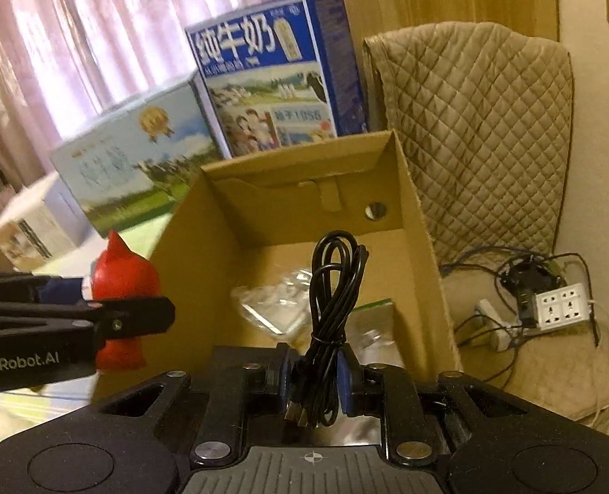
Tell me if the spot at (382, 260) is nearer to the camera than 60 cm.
Yes
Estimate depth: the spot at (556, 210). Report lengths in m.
I'd estimate 0.607 m.
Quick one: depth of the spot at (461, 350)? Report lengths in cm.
It's 59.2 cm away.
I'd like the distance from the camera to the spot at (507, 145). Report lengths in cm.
Estimated at 54.0 cm.
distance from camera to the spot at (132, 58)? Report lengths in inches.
Close to 45.2 in.
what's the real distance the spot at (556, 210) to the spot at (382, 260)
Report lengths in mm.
~535 mm
